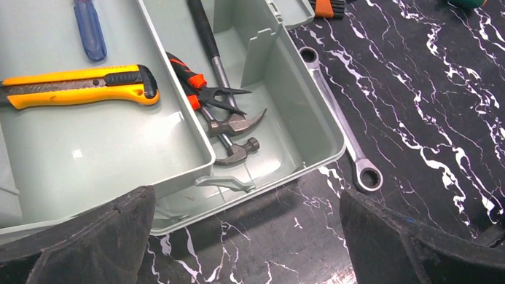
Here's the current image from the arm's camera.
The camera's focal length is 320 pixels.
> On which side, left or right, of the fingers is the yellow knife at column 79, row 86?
For the yellow knife at column 79, row 86, it's left.
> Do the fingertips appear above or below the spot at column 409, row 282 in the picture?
The fingertips appear above the spot at column 409, row 282 in the picture.
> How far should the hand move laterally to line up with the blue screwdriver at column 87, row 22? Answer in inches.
5.8 inches left, approximately.
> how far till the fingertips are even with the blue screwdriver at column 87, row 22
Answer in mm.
Roughly 198 millimeters ahead of the tips.
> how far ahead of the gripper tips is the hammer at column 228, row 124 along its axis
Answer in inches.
7.9 inches more.
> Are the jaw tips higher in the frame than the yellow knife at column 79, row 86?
No.
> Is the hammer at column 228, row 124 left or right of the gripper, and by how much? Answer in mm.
Should be 26 millimeters left.
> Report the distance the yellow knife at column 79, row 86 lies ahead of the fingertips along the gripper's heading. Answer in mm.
137 millimeters or so.
